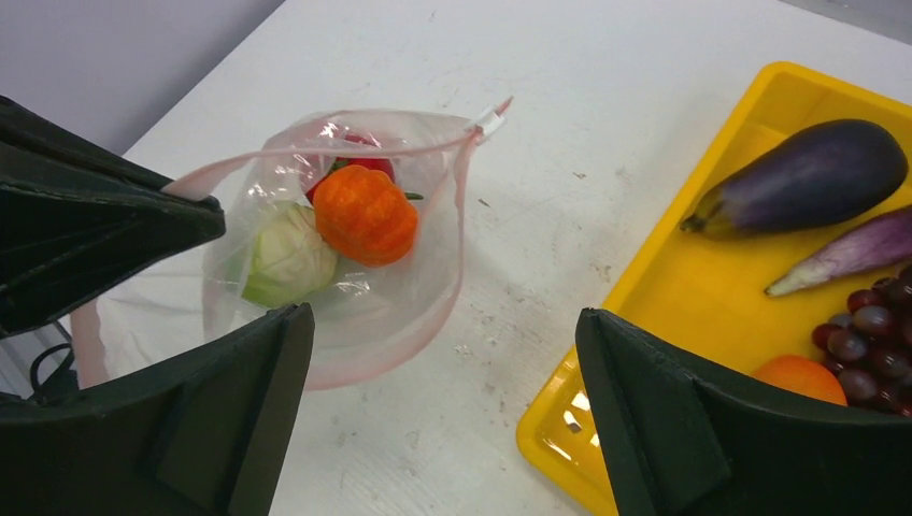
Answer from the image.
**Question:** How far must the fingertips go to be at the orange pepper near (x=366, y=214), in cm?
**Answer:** Around 19.4 centimeters, I'd say.

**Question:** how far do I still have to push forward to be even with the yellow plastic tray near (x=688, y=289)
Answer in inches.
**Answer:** It's 5.5 inches.

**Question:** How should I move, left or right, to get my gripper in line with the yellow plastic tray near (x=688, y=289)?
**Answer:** Right, judging by the image.

